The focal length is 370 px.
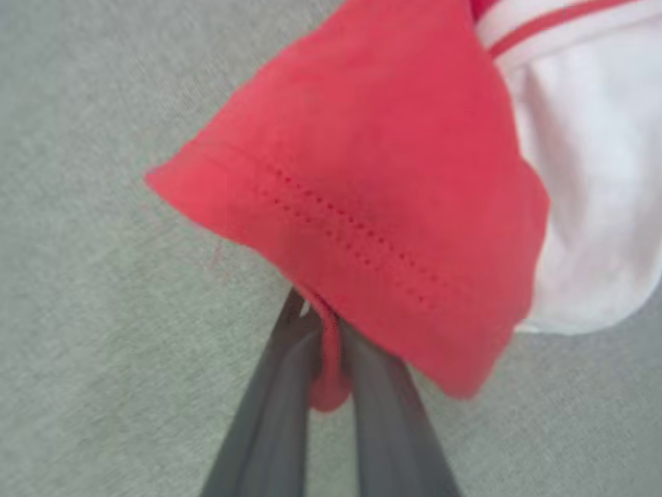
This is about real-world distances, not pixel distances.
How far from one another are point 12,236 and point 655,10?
0.945ft

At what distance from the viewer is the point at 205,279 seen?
0.144m

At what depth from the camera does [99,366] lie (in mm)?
145

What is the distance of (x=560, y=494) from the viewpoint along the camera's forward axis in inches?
5.63

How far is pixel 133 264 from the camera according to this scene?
0.481ft

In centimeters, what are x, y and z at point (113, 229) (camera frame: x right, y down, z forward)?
(-8.7, -0.8, 14.9)

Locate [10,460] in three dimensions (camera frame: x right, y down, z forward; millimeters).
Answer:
(-128, 85, 146)

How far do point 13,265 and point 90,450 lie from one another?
81mm

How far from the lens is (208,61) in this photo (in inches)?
6.01

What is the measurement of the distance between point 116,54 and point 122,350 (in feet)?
0.410

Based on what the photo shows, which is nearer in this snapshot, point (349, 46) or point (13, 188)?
point (349, 46)

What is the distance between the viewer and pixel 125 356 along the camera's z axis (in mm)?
144

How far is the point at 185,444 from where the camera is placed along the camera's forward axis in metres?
0.142

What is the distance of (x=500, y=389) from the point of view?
0.142m

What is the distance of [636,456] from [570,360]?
51 mm
